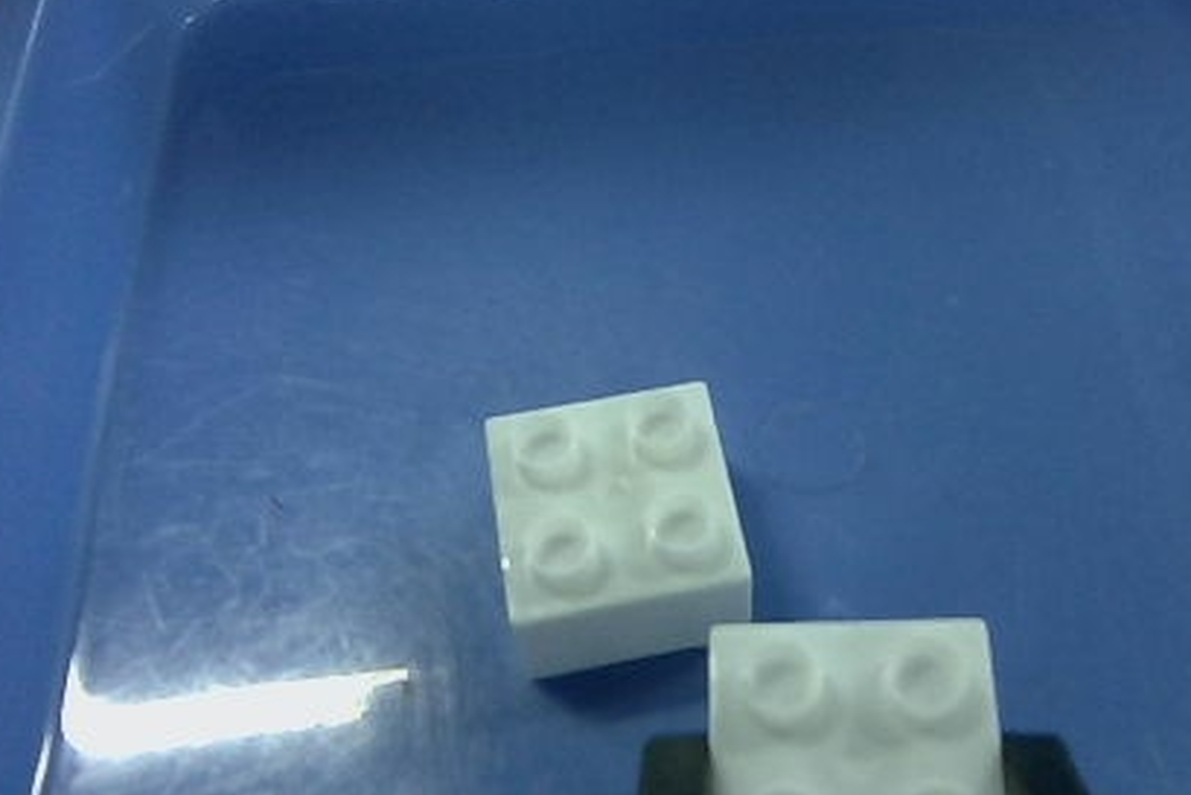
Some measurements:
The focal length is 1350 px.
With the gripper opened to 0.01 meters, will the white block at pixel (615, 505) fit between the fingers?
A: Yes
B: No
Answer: B
